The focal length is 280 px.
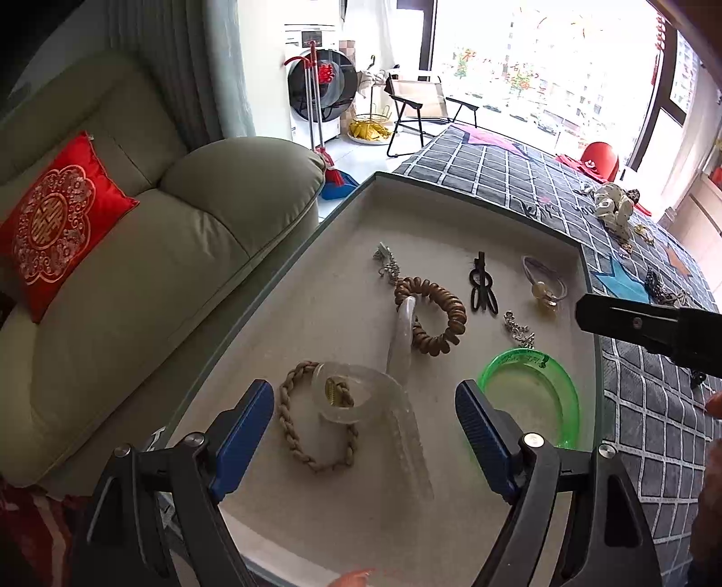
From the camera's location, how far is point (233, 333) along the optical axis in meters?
0.142

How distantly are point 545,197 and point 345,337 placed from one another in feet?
1.149

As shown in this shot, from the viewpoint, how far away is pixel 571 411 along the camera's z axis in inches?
5.15

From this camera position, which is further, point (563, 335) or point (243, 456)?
point (563, 335)

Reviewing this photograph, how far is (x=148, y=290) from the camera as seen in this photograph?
0.324 m

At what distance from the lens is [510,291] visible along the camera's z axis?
0.199m

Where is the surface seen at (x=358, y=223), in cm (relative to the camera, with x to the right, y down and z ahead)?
(-0.5, -7.4, 23.2)

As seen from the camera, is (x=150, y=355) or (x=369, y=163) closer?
(x=150, y=355)

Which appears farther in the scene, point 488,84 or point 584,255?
point 488,84

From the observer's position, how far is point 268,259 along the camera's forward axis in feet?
1.589

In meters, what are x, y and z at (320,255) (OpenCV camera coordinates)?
(-0.031, -0.038, 0.196)

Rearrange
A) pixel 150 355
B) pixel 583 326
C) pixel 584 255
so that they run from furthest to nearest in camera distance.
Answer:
pixel 150 355 > pixel 584 255 > pixel 583 326

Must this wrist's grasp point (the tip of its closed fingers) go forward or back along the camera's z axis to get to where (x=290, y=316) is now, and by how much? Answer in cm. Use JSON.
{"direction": "forward", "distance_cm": 4.3}

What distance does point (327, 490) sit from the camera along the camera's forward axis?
118mm

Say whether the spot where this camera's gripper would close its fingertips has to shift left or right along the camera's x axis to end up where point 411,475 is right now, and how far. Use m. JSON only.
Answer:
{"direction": "right", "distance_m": 0.025}

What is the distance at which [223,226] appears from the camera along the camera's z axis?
38.7cm

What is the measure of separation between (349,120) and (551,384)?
7.106 feet

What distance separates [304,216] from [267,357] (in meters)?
0.390

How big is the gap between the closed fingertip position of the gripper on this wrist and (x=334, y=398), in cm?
2.2

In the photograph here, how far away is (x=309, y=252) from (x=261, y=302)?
0.171 ft

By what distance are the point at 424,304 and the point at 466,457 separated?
103mm

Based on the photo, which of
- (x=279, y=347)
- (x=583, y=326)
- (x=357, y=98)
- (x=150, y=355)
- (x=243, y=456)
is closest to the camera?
(x=243, y=456)

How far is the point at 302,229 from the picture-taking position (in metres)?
0.499

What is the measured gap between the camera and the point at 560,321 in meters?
0.183

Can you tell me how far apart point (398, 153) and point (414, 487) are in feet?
5.912

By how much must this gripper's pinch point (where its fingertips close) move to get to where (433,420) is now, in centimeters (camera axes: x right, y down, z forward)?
(3.9, 2.6, 1.1)

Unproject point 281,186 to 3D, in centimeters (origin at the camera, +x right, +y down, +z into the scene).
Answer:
(-13.9, -20.7, 42.6)
